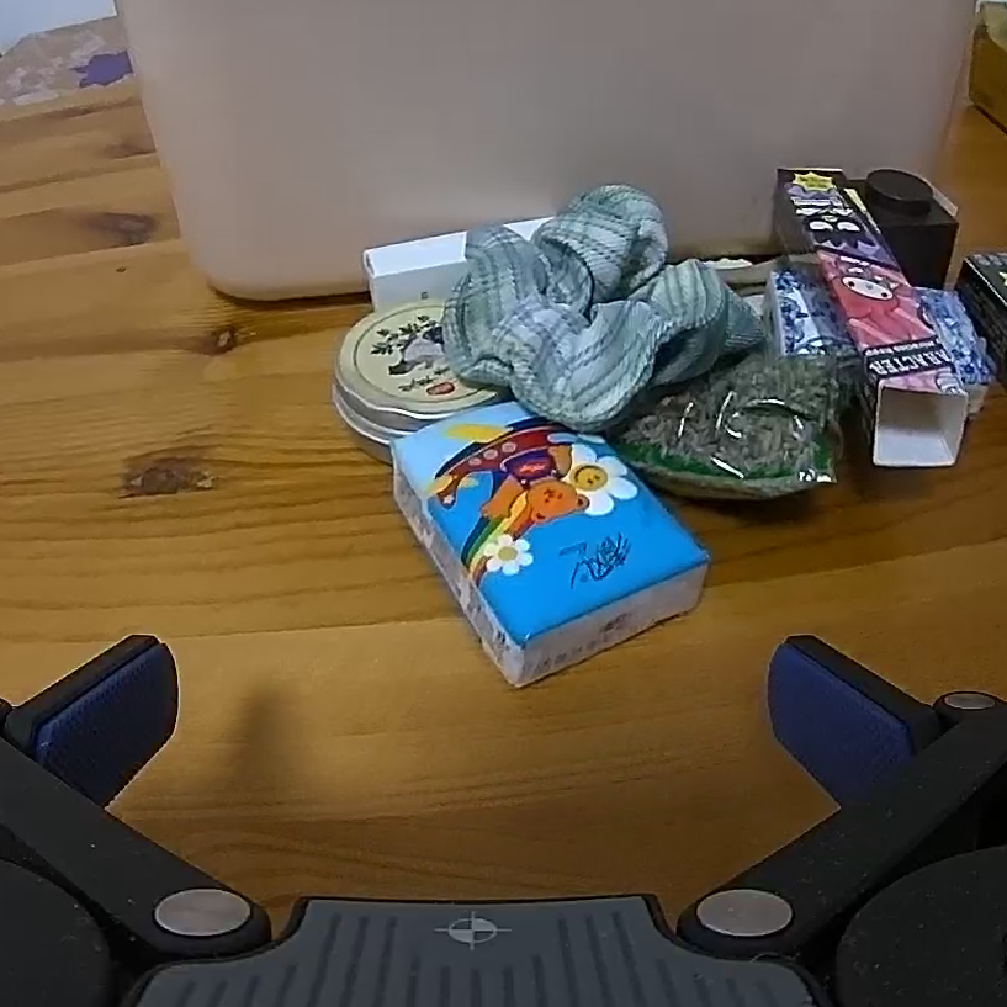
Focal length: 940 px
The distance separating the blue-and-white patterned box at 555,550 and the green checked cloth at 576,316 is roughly 6.0 cm.
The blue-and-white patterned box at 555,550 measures 4.6 cm across.
